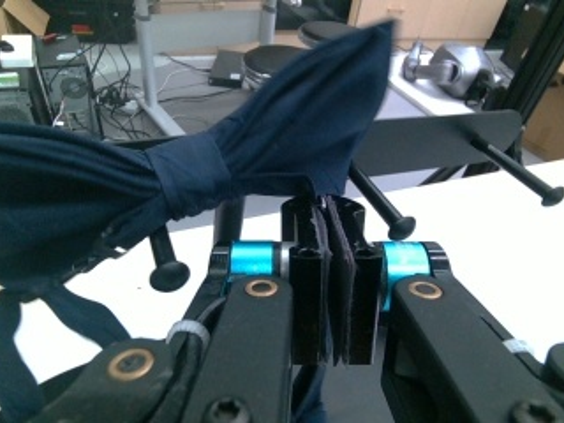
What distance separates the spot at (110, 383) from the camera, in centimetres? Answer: 5.2 cm
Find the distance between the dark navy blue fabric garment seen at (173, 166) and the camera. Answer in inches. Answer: 3.6 in
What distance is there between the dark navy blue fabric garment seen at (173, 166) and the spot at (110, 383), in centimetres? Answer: 5.3 cm
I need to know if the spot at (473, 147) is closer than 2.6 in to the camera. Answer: no
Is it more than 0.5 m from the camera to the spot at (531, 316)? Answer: no
